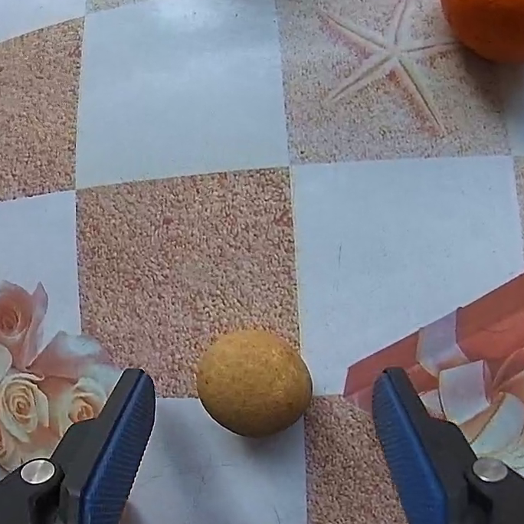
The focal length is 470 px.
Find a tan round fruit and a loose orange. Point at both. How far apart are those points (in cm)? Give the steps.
Tan round fruit: pixel (253, 383), depth ≈ 10.6 cm
Loose orange: pixel (502, 0), depth ≈ 9.6 cm
Offset across the image ≈ 11.4 cm
Depth offset = 10.6 - 9.6 = 1.0 cm
Straight-line distance = sqrt(offset across the image^2 + depth offset^2) = sqrt(11.4^2 + 1.0^2) = 11.4 cm
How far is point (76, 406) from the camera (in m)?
0.135
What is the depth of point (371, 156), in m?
0.127
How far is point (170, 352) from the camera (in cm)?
13.2
